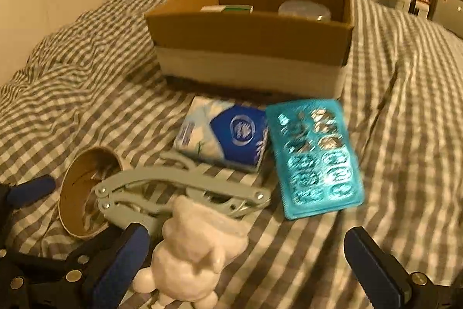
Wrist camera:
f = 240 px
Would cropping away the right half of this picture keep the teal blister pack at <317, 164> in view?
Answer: no
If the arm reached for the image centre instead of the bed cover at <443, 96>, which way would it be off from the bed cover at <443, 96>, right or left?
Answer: left
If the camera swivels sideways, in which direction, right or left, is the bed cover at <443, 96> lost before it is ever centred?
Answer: left
